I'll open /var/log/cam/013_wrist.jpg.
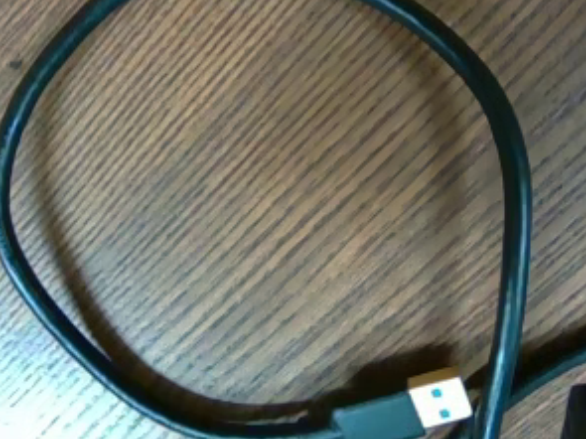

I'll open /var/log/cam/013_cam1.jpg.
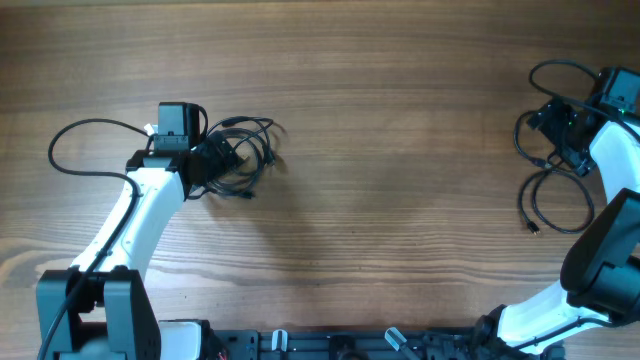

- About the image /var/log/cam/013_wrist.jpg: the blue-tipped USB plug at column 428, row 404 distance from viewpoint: 0.151 m
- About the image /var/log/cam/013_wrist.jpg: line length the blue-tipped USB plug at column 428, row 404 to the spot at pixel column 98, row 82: 0.111 m
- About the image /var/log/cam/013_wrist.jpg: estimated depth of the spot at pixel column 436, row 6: 0.146 m
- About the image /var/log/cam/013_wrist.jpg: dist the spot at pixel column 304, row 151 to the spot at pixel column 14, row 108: 0.073 m
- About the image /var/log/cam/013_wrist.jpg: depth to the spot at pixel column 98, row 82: 0.158 m
